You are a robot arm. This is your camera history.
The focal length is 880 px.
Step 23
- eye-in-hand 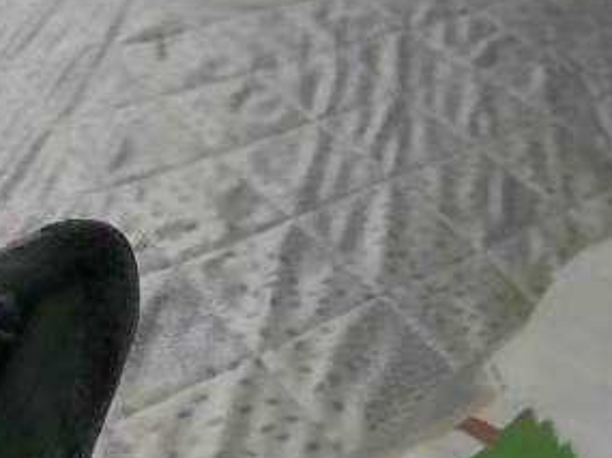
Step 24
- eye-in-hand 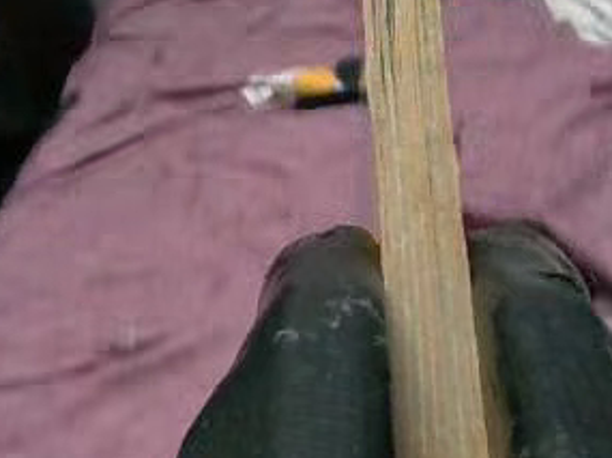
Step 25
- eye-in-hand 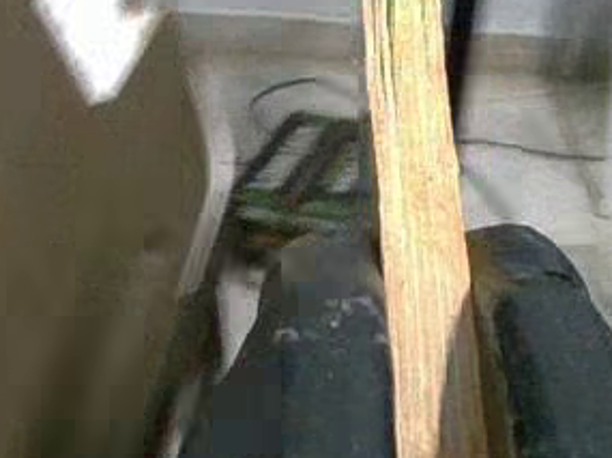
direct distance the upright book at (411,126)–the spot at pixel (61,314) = 25.4 centimeters
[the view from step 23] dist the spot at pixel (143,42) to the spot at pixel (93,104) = 10.8 centimeters
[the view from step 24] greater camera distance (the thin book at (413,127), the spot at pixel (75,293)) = the spot at pixel (75,293)
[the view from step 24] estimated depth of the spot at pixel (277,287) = 8.0 centimeters
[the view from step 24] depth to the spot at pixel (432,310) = 7.8 centimeters
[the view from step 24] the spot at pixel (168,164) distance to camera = 67.2 centimeters
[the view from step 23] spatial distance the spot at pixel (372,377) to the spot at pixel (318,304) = 6.7 centimeters
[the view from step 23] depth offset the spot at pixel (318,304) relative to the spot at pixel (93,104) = -15.2 centimeters
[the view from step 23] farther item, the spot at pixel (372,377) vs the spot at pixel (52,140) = the spot at pixel (52,140)
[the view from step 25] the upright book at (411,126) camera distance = 10.3 centimeters
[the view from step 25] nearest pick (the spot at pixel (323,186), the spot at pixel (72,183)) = the spot at pixel (72,183)
